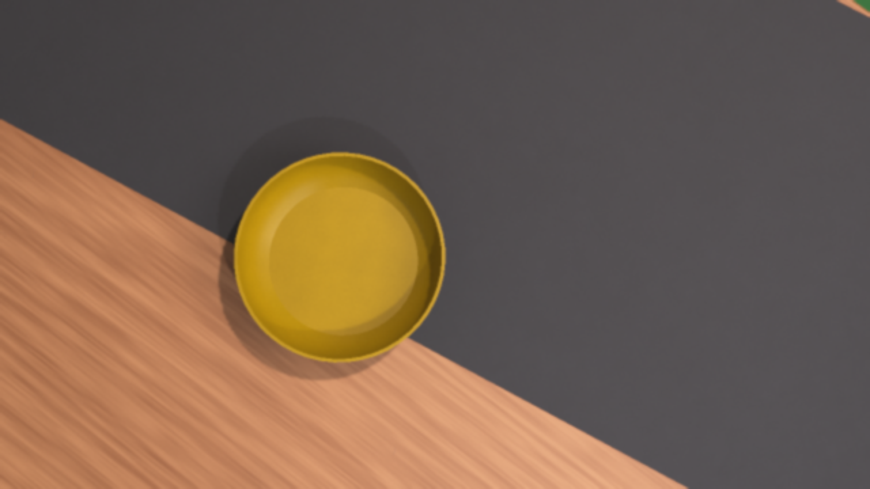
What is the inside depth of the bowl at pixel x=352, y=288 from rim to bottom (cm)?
around 2 centimeters
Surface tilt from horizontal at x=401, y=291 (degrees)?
around 1°
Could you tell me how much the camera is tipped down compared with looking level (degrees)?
around 84°
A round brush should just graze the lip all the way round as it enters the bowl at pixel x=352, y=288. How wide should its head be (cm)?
around 9 centimeters
